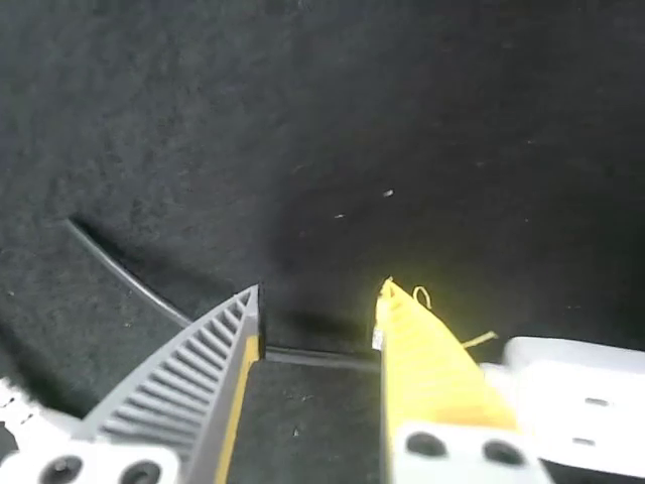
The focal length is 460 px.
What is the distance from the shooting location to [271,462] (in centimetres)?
14.5

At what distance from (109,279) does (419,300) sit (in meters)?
0.091

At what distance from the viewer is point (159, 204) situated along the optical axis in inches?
5.19

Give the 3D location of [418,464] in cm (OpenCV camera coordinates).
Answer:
(1.7, 3.5, 7.1)

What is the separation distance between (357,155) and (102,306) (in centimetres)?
8.8

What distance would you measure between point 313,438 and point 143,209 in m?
0.086

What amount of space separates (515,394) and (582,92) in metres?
0.082

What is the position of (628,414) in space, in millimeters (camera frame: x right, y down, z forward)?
(80, 45, 115)

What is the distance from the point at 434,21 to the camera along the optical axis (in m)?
0.120

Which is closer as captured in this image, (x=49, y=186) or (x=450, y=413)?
(x=450, y=413)

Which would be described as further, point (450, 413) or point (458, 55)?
point (458, 55)

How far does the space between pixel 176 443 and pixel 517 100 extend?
114 millimetres

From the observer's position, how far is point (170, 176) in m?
0.130

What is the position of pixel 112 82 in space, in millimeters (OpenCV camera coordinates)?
(-55, -42, 127)

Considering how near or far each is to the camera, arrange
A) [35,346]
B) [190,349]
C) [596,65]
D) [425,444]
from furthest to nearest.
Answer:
[35,346]
[596,65]
[190,349]
[425,444]

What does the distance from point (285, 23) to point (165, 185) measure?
55 mm

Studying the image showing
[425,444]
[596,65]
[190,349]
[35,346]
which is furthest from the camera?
[35,346]

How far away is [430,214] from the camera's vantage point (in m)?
0.128

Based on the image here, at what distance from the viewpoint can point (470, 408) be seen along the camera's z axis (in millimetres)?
85

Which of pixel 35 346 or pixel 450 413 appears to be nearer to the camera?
pixel 450 413

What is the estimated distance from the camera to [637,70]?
119 millimetres

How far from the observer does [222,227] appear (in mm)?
132

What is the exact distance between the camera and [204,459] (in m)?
0.078
